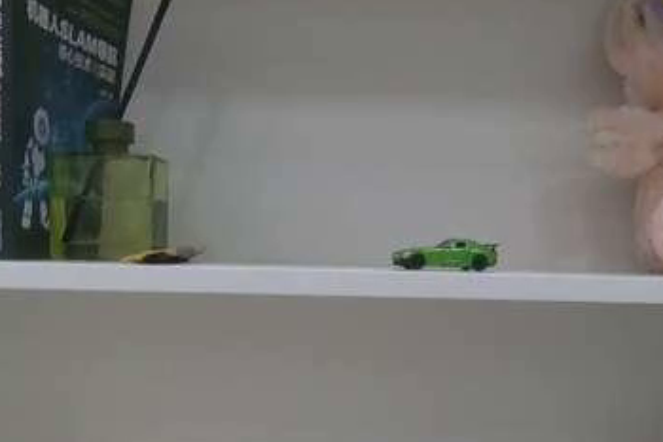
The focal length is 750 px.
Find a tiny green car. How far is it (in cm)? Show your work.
Location: (455, 253)
Opposite edges: (393, 255), (497, 255)
Size in pixels = 497 − 393 = 104 px
True size ≈ 8.2 cm
Depth = focal length × true size / size in pixels = 750 × 8.2 / 104 = 59.1 cm
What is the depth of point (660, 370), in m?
0.776
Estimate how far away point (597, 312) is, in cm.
76.7
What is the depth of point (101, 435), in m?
0.767
